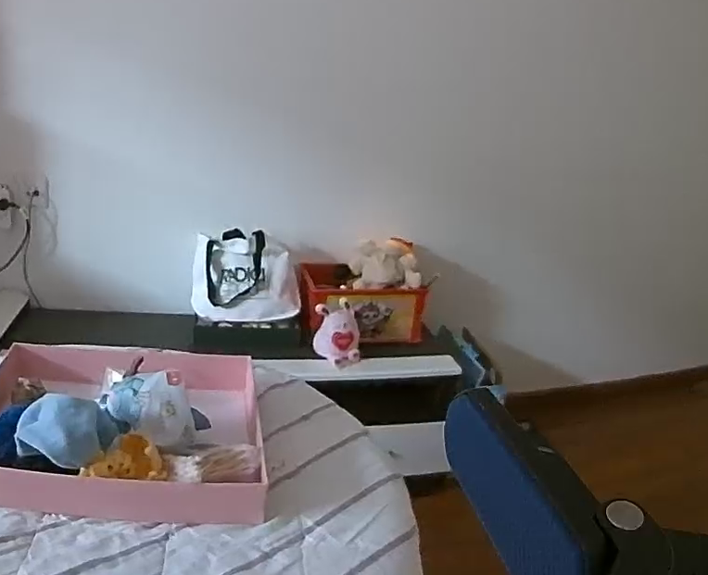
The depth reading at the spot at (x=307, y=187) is 5 feet.
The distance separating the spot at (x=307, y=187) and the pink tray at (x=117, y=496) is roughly 4 feet.
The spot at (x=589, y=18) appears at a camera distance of 6 feet.
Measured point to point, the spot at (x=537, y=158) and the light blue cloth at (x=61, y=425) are 6 feet apart.
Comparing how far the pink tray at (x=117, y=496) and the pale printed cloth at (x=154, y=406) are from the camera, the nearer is the pink tray.
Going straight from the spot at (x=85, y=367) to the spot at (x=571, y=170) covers 6 feet.
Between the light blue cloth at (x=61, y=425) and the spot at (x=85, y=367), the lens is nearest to the light blue cloth at (x=61, y=425).
